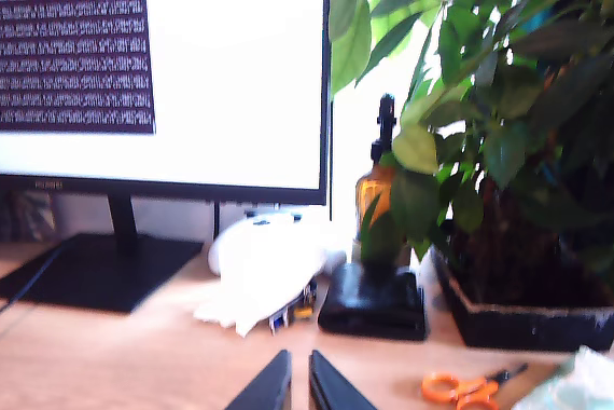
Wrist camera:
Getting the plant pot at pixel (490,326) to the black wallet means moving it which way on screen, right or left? left
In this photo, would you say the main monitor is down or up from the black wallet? up
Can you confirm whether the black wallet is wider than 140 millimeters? No.
